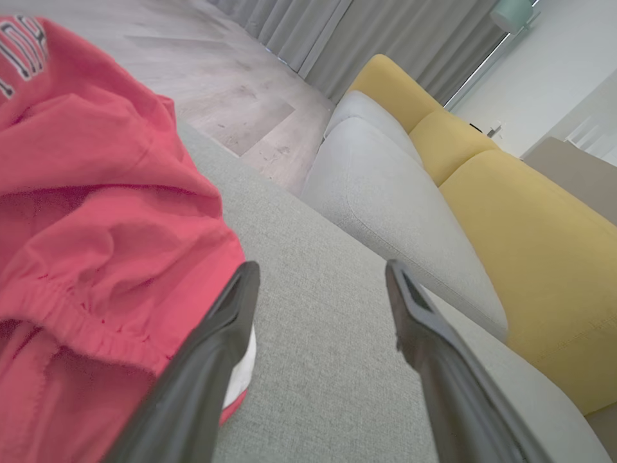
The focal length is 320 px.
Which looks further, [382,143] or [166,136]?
[382,143]

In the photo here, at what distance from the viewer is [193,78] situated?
1544 mm

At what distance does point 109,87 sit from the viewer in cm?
17.8

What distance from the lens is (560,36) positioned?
2.131m

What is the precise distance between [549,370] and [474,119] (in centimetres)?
234.0

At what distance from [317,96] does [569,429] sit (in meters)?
3.139

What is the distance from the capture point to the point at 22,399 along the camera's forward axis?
99 mm

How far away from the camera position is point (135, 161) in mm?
156

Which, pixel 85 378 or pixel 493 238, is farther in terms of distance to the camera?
pixel 493 238

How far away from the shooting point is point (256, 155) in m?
1.361

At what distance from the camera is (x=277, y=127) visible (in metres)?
1.787

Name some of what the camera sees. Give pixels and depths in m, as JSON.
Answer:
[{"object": "garment", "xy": [51, 212], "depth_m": 0.139}]

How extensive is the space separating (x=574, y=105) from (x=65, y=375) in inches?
87.17

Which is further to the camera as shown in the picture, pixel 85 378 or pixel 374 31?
pixel 374 31

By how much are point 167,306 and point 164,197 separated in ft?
0.203

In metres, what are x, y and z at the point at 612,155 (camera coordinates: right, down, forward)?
(1.570, -0.397, 1.519)

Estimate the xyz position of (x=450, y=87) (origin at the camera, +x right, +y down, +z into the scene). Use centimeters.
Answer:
(149.1, -151.3, 327.9)

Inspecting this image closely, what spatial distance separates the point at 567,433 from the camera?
42.1 centimetres
